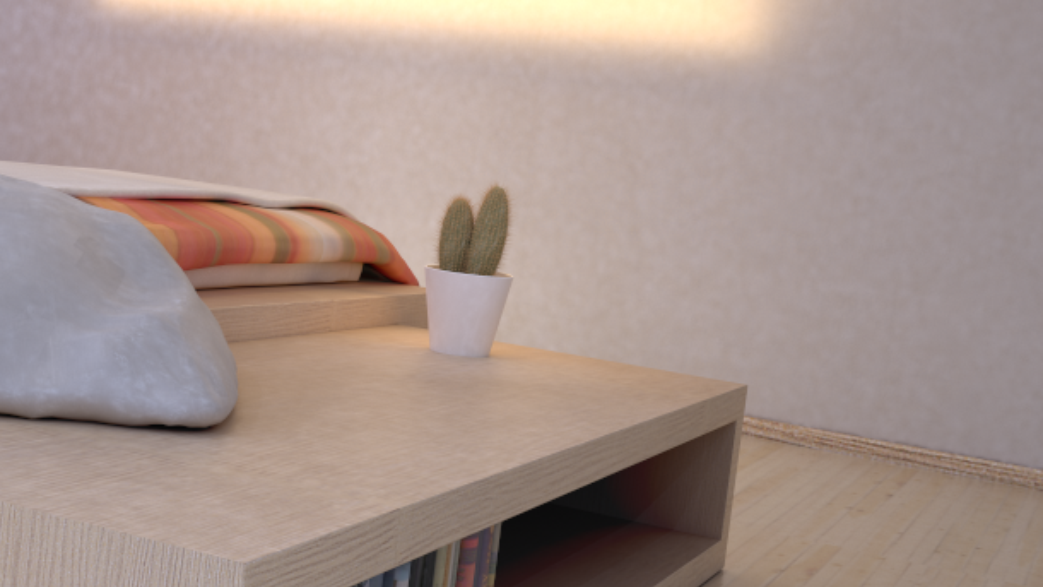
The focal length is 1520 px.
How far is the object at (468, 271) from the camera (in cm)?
243.2
